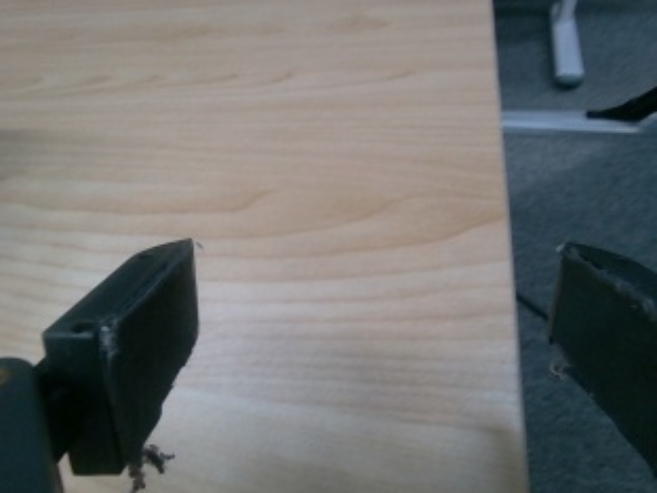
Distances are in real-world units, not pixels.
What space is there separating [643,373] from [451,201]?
0.356 feet

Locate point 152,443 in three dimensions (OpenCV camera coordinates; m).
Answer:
(-0.047, 0.053, 0.123)

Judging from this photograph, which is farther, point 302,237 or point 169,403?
point 302,237

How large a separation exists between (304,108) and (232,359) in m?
0.138

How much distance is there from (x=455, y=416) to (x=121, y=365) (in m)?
0.086

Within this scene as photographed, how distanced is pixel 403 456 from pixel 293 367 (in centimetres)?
3.9

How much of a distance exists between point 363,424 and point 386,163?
11.0 centimetres

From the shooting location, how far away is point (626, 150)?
3.748ft

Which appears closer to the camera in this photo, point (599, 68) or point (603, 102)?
point (603, 102)

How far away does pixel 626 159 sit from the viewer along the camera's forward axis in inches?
44.22

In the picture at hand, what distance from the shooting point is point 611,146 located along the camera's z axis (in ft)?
3.807

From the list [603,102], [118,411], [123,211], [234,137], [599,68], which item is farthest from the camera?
[599,68]

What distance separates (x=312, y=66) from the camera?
25.8cm

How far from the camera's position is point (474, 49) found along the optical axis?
0.823 ft

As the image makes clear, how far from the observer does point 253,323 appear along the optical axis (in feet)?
0.476

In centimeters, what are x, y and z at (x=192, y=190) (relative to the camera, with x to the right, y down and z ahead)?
(-5.7, -2.4, 19.4)

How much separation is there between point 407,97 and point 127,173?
0.450 feet

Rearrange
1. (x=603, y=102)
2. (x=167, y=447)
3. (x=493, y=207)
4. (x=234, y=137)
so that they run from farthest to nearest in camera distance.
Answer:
(x=603, y=102)
(x=234, y=137)
(x=493, y=207)
(x=167, y=447)

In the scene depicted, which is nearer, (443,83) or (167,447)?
(167,447)

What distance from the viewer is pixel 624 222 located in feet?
3.253

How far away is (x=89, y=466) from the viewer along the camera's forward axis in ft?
0.224

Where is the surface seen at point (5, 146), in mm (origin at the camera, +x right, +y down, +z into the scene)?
(-169, -52, 237)

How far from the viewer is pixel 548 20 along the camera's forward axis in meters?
1.636
